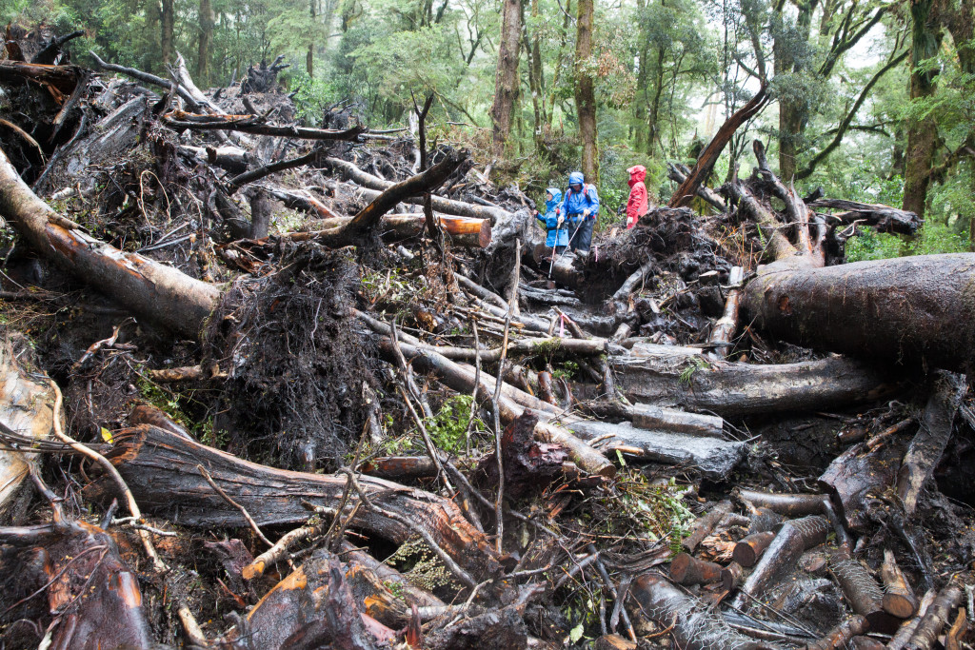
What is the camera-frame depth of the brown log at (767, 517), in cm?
357.0
